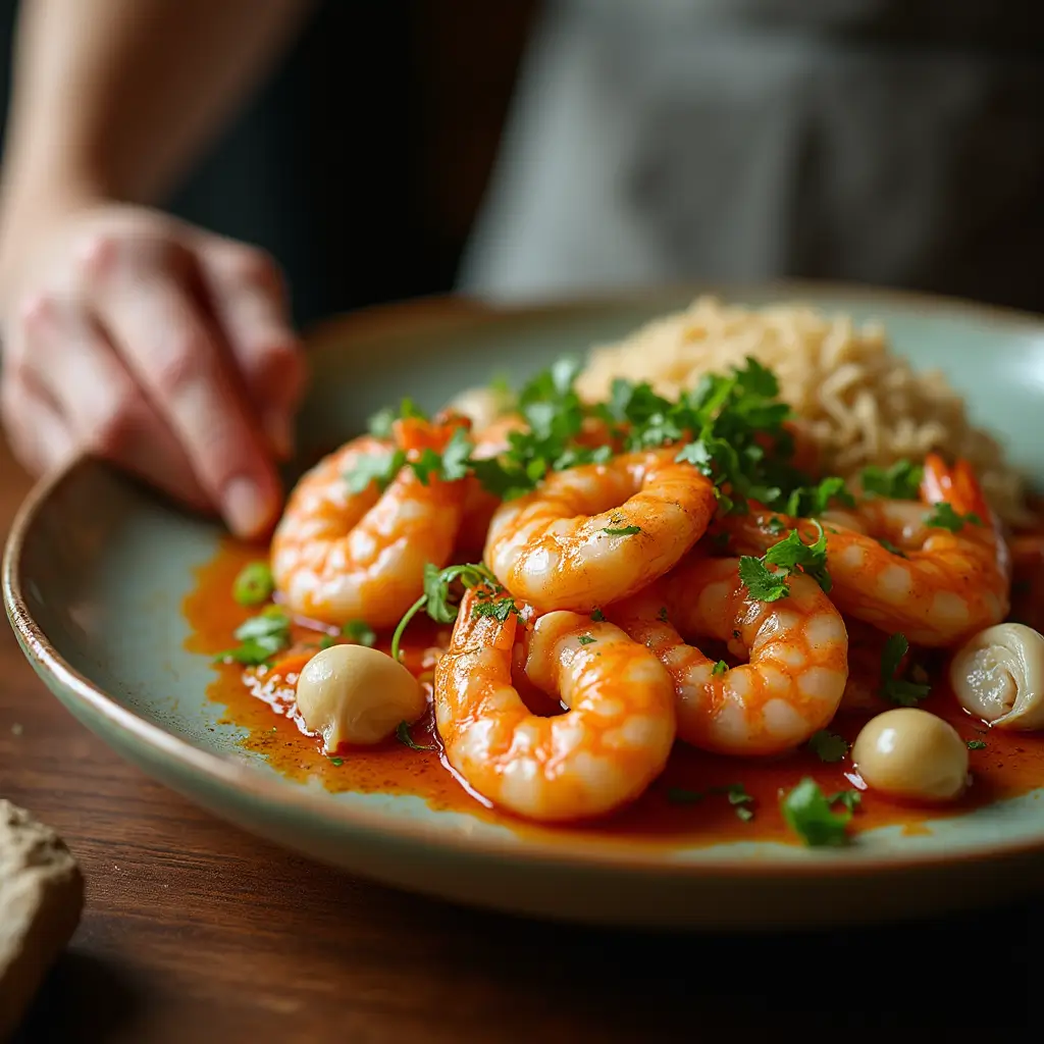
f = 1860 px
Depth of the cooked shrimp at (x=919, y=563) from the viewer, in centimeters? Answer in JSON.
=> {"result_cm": 39.0}
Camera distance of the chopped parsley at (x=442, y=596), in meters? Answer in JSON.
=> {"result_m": 0.398}
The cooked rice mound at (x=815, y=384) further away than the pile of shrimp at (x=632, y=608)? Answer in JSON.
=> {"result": true}
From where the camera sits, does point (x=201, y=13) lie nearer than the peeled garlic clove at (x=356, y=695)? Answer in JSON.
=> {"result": false}
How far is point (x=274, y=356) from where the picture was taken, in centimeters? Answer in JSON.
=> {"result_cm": 50.0}
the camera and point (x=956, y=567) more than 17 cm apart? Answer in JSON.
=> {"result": true}
